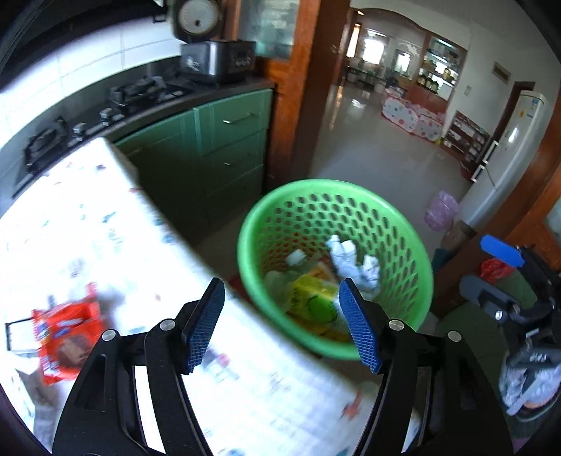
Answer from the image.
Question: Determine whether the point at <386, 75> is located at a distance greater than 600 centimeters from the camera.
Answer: no

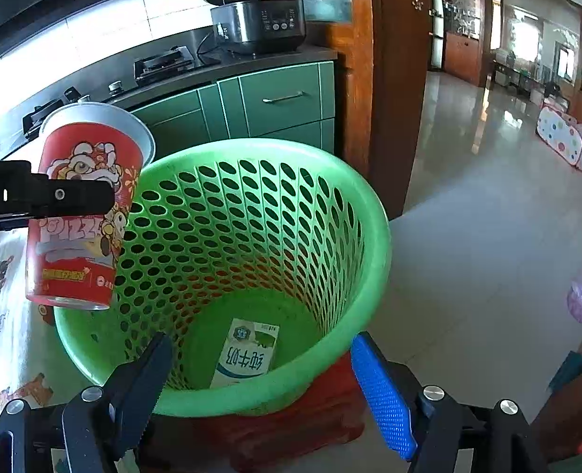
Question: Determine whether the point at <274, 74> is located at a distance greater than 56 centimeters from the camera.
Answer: yes

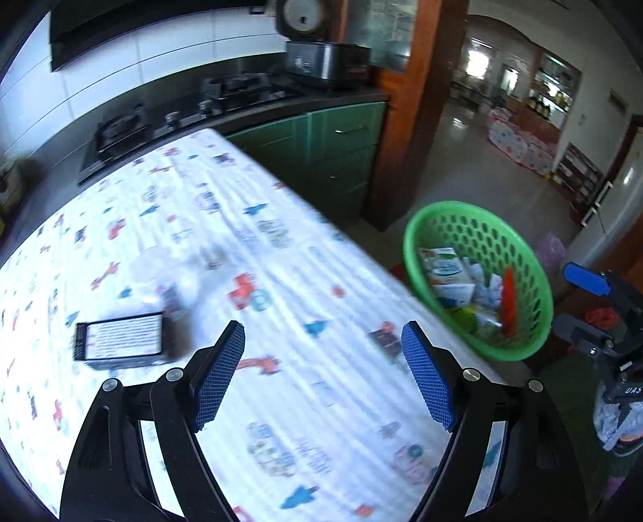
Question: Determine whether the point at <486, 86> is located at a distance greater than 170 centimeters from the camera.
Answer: yes

